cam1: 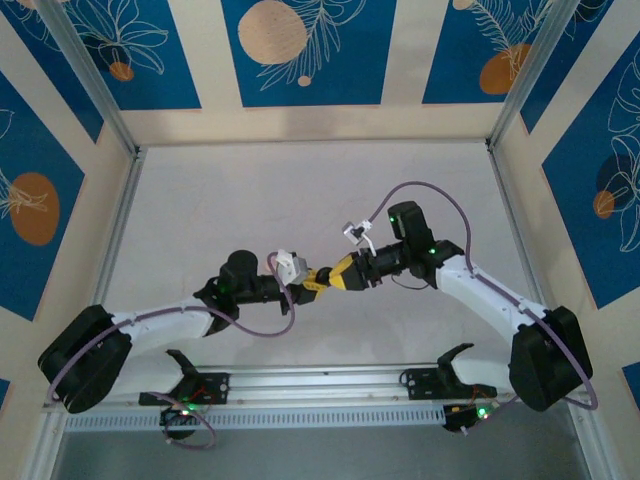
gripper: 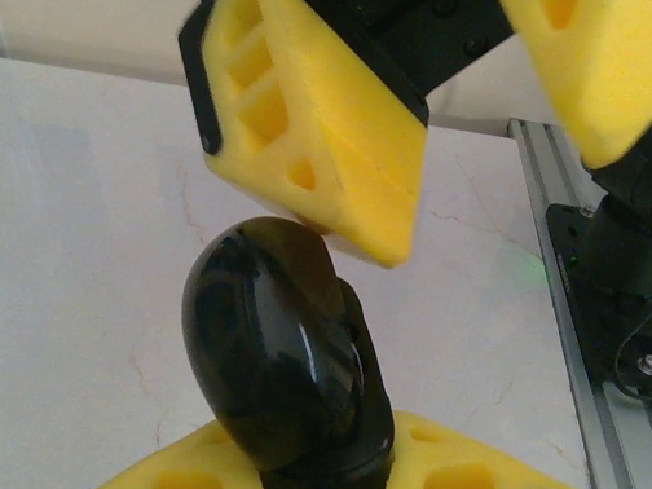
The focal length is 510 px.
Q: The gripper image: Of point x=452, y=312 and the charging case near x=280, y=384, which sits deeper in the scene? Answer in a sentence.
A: Checking point x=452, y=312 against the charging case near x=280, y=384, the farther from the camera turns out to be point x=452, y=312.
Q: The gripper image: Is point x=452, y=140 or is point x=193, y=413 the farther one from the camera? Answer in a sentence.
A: Ranking point x=452, y=140 and point x=193, y=413 by depth, the farther comes out as point x=452, y=140.
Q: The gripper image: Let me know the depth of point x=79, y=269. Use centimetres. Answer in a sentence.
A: The depth of point x=79, y=269 is 35.8 centimetres.
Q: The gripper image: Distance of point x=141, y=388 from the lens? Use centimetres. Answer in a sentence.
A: The z-distance from the camera to point x=141, y=388 is 28.5 centimetres.
